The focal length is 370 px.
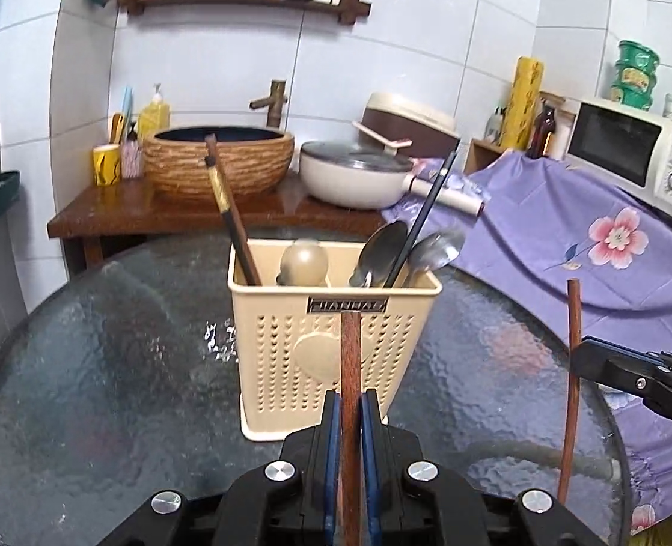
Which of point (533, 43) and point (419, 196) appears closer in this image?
point (419, 196)

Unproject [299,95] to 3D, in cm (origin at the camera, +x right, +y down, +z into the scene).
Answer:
(-12.3, -57.5, 109.1)

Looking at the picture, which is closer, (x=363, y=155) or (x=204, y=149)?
(x=204, y=149)

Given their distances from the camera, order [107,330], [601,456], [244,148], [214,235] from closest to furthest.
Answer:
1. [601,456]
2. [107,330]
3. [214,235]
4. [244,148]

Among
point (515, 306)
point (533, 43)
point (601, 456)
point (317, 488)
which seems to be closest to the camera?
point (317, 488)

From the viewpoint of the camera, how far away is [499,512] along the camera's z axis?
0.06 meters

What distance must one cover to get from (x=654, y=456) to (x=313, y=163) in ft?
3.15

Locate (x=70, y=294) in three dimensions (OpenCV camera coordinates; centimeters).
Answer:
(-38.8, 2.1, 43.7)

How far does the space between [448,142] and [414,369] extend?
85.0 centimetres

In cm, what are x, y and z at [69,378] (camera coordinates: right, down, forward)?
(-28.8, 10.5, 30.8)

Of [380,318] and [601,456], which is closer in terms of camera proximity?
[380,318]

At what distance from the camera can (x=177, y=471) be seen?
250 mm

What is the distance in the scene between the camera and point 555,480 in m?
0.27

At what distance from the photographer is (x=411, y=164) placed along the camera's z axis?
2.906 ft

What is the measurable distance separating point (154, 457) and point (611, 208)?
3.355ft

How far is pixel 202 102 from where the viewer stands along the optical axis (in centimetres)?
102.4

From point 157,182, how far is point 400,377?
2.433 feet

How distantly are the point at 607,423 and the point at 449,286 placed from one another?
34.6 centimetres

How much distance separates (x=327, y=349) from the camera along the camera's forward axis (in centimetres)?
25.3

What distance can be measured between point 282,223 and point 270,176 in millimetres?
131

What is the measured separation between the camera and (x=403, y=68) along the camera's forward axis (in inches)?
43.99

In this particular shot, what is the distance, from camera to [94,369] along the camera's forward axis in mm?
328

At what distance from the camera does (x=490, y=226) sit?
827 millimetres
